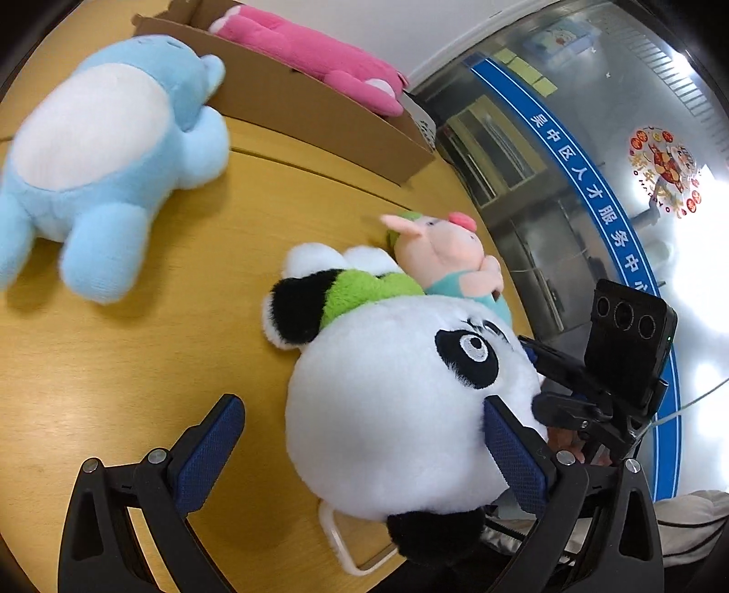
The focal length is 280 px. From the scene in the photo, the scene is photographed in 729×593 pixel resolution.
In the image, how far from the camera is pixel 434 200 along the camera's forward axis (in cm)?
54.3

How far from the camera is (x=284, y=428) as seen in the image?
15.9 centimetres

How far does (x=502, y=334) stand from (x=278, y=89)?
0.300 m

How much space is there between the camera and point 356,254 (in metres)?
0.216

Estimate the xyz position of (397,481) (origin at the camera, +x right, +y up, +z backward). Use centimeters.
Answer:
(1.5, -6.8, -10.0)

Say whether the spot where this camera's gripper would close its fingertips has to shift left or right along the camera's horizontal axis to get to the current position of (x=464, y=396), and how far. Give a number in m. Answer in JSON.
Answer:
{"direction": "right", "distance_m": 0.045}

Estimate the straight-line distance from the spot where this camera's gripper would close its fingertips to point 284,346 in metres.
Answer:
0.061

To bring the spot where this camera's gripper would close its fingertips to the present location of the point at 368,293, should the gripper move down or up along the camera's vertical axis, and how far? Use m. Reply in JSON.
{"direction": "up", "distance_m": 0.047}

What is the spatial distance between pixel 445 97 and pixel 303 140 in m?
0.995

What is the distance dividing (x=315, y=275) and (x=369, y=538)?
0.188 meters

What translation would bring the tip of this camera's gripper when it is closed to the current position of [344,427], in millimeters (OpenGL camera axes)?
(-6, -13, 19)

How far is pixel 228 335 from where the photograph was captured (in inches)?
6.13

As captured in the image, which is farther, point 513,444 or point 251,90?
point 251,90

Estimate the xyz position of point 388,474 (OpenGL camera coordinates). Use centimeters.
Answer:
(1.2, -6.5, -10.1)

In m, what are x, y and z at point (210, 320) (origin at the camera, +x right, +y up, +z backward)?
(-0.089, -0.003, -0.151)

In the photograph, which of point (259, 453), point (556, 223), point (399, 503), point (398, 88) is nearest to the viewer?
point (399, 503)

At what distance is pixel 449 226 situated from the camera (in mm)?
265

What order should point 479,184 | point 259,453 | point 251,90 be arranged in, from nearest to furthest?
point 259,453
point 251,90
point 479,184

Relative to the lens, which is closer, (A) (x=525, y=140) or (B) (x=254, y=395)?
(B) (x=254, y=395)

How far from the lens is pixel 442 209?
54.8 cm

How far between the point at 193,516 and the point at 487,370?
0.168 m

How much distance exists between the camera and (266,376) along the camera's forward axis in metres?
0.164

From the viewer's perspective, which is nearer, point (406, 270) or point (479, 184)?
point (406, 270)

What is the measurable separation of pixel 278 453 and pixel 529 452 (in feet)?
0.445

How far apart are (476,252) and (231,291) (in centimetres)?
22.7

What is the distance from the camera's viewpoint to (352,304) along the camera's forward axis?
157 mm

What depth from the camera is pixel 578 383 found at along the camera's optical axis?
0.176 m
